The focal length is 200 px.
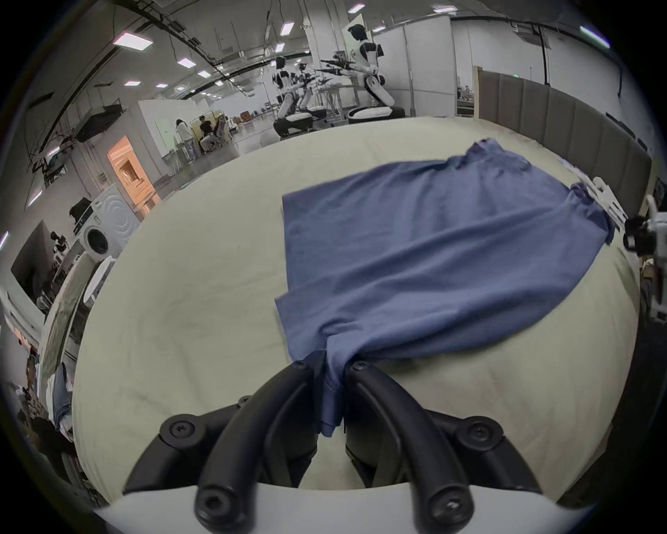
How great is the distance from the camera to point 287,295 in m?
0.18

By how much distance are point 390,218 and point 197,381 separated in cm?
28.2

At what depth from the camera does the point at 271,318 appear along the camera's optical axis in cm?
17.9

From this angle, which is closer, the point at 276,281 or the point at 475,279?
the point at 475,279

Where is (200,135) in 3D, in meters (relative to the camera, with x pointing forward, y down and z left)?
(4.770, -4.595, 4.628)

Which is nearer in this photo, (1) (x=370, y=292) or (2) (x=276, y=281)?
(1) (x=370, y=292)

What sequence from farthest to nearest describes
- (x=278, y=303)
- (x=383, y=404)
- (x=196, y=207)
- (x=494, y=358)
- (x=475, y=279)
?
1. (x=196, y=207)
2. (x=278, y=303)
3. (x=475, y=279)
4. (x=494, y=358)
5. (x=383, y=404)

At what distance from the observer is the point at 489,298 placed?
0.416ft

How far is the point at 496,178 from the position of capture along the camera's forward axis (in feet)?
0.76

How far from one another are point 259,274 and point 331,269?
0.298 feet

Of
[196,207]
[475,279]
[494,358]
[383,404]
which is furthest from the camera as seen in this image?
[196,207]

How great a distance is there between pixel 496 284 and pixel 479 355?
0.217 ft

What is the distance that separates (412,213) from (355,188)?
11.0 cm

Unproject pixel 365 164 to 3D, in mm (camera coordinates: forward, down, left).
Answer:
(373, -215, -67)

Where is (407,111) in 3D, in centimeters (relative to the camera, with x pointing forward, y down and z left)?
(265.1, -281.2, -132.5)

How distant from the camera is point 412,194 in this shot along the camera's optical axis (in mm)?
250

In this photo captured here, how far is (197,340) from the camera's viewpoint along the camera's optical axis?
17.4cm

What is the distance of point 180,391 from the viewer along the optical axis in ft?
0.44

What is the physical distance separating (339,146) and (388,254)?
47.6 centimetres

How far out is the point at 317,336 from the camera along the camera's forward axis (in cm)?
14.0

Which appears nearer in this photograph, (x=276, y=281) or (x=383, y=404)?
(x=383, y=404)

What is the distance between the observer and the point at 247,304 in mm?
195

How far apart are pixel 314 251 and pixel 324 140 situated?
21.81 inches
